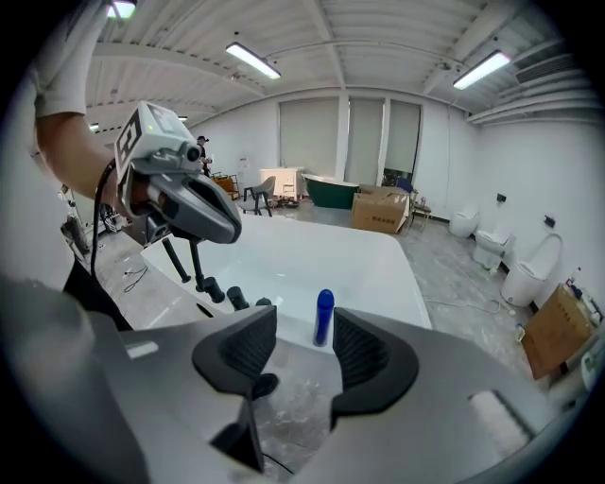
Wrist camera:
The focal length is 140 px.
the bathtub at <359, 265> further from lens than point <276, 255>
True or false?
false
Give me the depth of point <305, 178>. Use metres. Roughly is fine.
3.16 metres
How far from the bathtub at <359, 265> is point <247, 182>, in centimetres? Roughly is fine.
446 centimetres
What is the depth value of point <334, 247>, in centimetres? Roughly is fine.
95 centimetres
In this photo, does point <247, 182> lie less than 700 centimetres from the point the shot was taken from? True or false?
true
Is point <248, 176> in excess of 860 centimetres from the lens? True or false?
false
